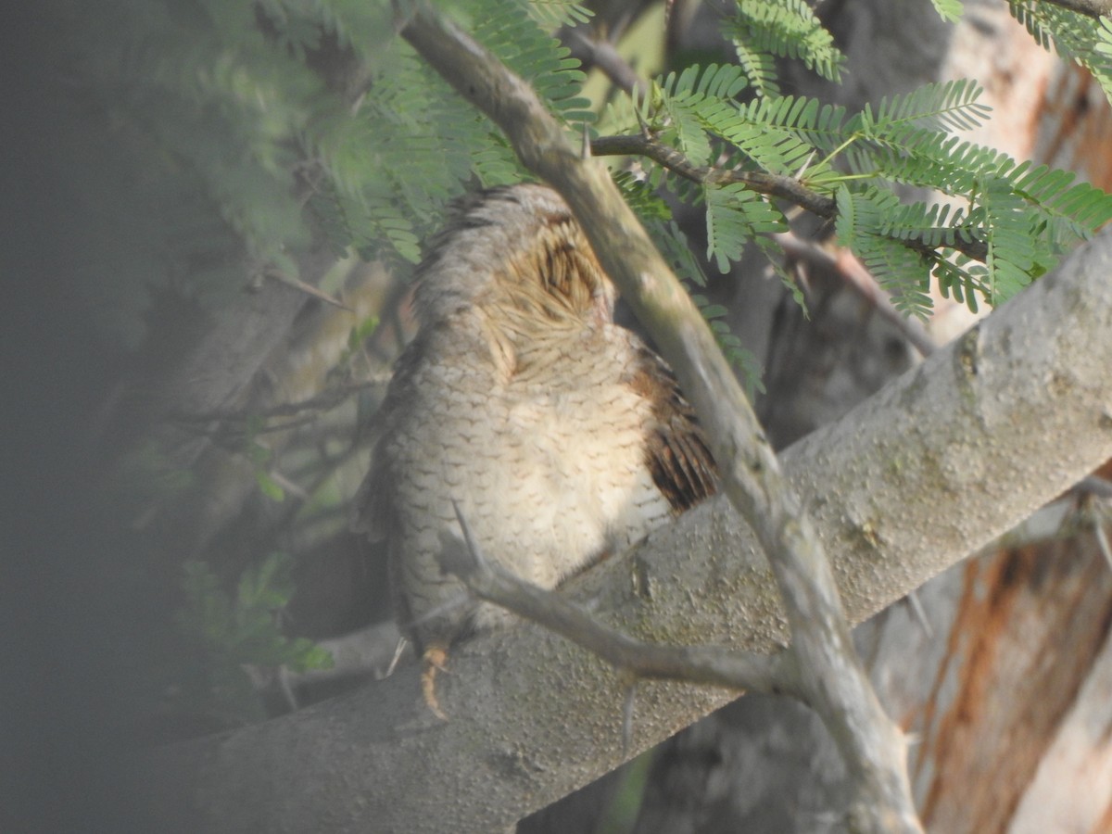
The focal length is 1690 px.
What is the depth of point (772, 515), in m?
0.286
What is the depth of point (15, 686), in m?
0.235
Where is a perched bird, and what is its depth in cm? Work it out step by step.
Pixel: (522, 421)
Opposite edges: (441, 713), (557, 198)
Apparent size = √((557 - 441)² + (713 - 198)²) = 528 px
Physical size ≈ 14.0 cm
Distance = focal length · physical size / apparent size = 1690 · 14.0 / 528 = 44.8 cm
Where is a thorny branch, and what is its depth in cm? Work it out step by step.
Pixel: (754, 184)
Opposite edges: (594, 141), (988, 255)
Apparent size = √((988 - 594)² + (255 - 141)²) = 410 px
Physical size ≈ 8.9 cm
Distance = focal length · physical size / apparent size = 1690 · 8.9 / 410 = 36.7 cm
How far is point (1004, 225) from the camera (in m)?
0.349
